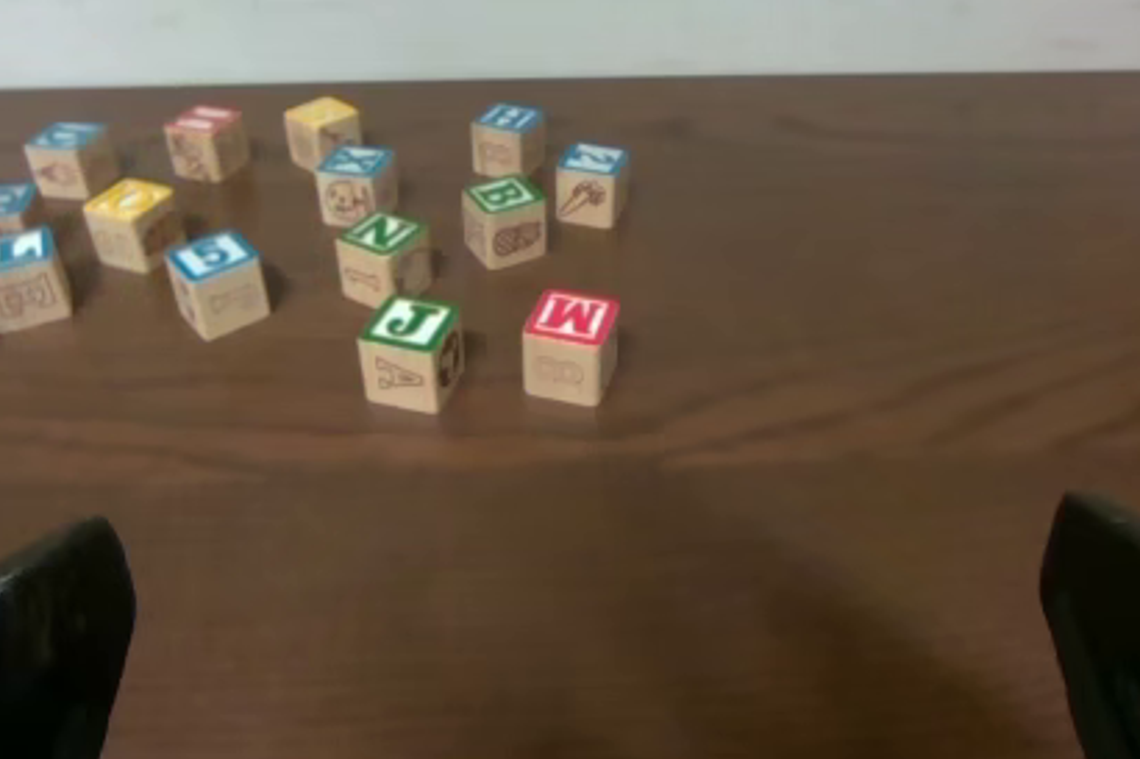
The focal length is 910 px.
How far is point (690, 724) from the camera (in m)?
0.239
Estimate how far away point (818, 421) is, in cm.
33.6
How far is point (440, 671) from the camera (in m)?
0.253
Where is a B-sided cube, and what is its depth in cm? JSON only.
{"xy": [412, 340], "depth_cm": 32.7}
